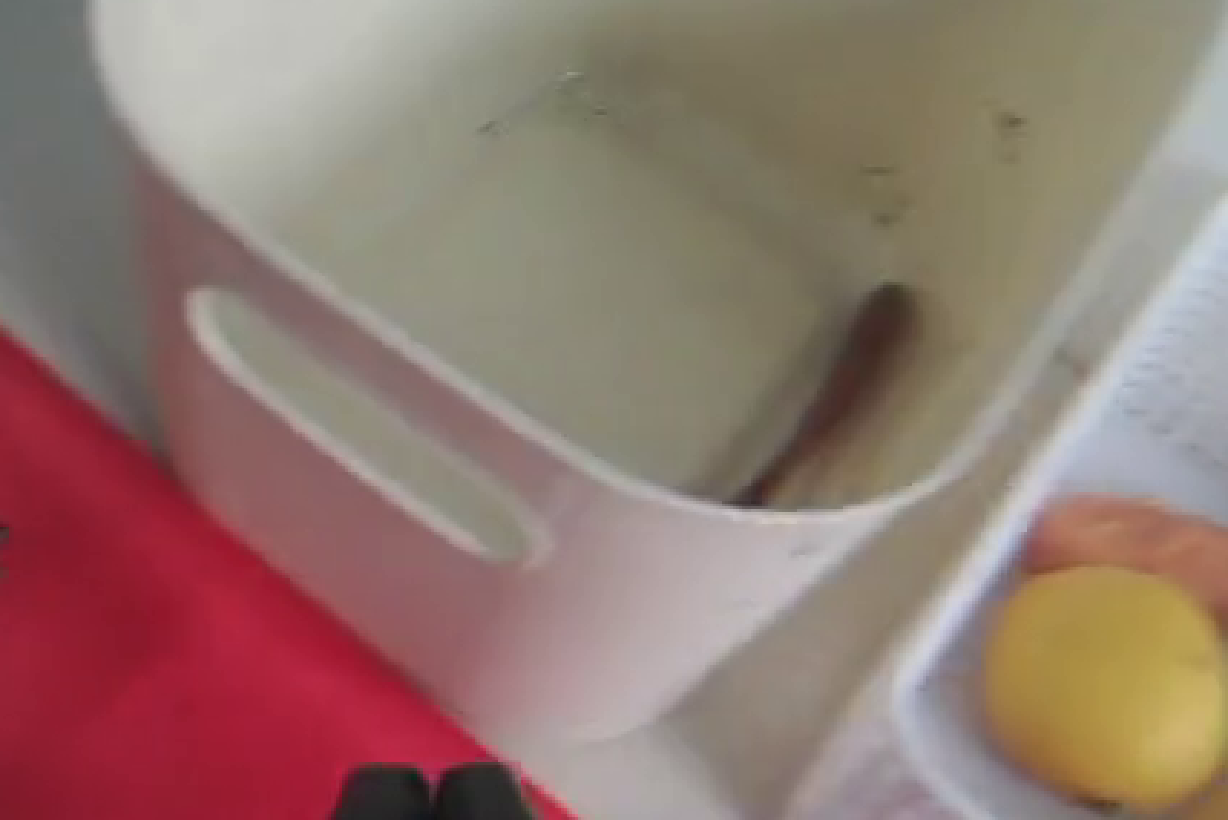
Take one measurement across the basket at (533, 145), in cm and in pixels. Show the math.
Real size ≈ 17.6 cm
Edge pixels: (148, 293), (1082, 293)
Size in pixels = 1082 − 148 = 934 px
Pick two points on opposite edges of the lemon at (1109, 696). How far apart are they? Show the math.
Real size ≈ 5.5 cm
Edge pixels: (1086, 797), (1139, 573)
Size in pixels = √((1139 − 1086)² + (797 − 573)²) = 230 px
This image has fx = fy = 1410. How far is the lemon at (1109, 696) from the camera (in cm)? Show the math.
Distance from the camera = focal length × real size / size in pixels = 1410 × 5.5 / 230 = 33.7 cm
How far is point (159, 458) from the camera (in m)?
0.360
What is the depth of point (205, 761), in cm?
32.6
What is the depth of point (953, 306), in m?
0.400
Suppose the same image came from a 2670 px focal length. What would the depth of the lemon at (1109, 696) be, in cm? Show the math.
Distance from the camera = focal length × real size / size in pixels = 2670 × 5.5 / 230 = 63.8 cm
